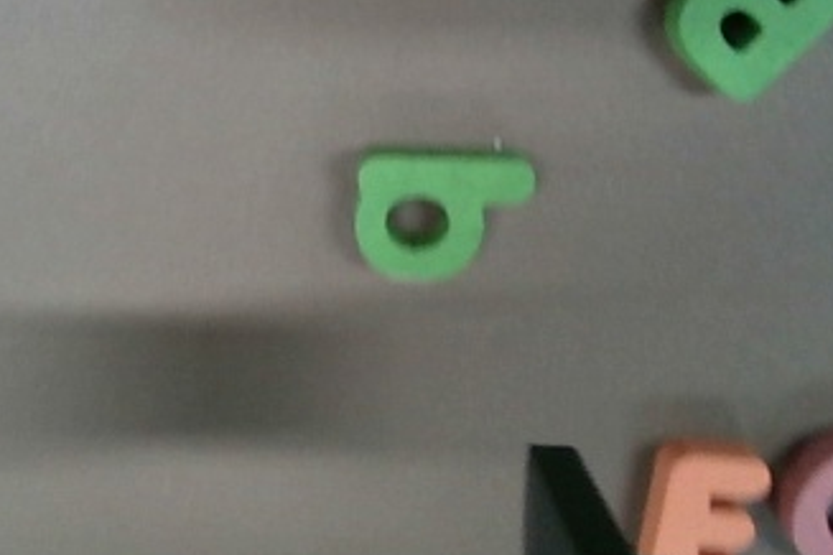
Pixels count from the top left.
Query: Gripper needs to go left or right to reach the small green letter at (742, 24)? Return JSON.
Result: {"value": "right"}
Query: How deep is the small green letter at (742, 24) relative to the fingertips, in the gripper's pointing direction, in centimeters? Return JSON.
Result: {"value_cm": 2.4}
